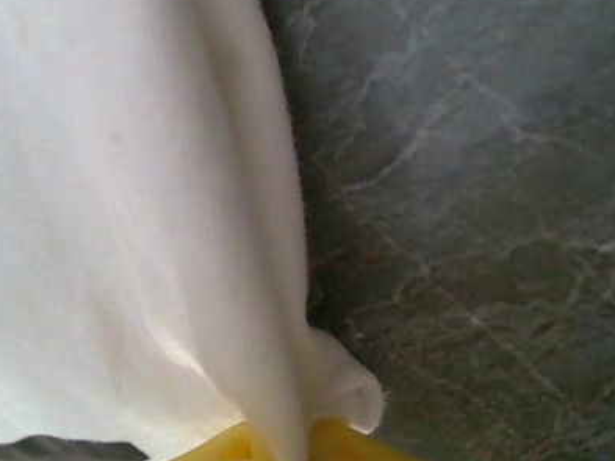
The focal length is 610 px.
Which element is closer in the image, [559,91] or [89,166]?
[559,91]

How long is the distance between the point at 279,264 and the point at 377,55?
0.094ft

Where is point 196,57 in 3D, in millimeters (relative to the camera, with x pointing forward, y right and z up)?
(68, -12, 19)

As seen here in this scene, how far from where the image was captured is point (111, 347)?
4.01 inches

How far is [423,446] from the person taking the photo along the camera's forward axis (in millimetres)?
90

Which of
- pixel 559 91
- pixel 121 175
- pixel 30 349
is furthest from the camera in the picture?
pixel 30 349

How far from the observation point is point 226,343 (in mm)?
78

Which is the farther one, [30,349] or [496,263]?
[30,349]

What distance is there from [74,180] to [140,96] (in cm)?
2.3

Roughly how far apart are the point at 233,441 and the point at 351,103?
4.7cm

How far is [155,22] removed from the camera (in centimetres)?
6.7

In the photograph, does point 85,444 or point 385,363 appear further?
point 85,444

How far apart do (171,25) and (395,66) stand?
0.03 metres

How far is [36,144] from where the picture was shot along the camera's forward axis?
0.294 feet

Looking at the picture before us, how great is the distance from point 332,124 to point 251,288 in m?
0.02

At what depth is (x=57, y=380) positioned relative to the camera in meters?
0.12

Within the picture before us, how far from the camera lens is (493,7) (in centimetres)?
5.7

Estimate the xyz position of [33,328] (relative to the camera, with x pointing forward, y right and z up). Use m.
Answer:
(0.113, -0.051, -0.018)

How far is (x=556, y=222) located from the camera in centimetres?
6.3

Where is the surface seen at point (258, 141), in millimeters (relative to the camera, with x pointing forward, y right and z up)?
(73, -6, 11)

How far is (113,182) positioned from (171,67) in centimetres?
2.1

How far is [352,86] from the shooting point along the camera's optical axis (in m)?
0.07

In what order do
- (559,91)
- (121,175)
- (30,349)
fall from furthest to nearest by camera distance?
(30,349) → (121,175) → (559,91)
